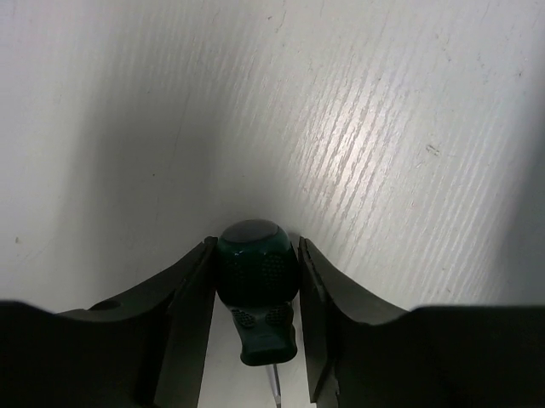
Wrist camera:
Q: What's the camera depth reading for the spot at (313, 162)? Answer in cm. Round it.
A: 15 cm
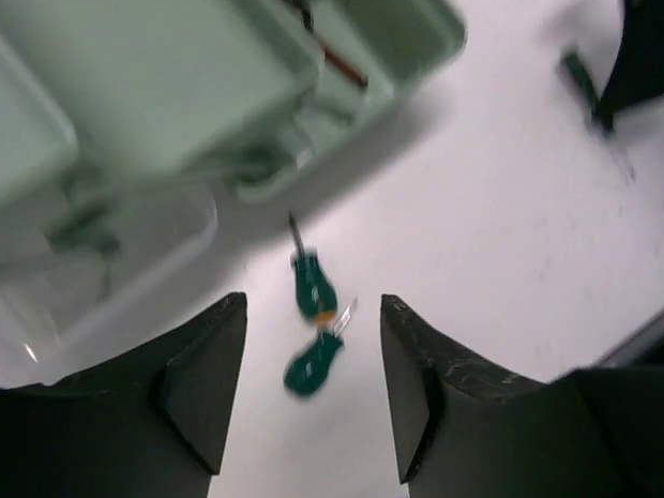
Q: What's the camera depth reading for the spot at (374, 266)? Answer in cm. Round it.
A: 39 cm
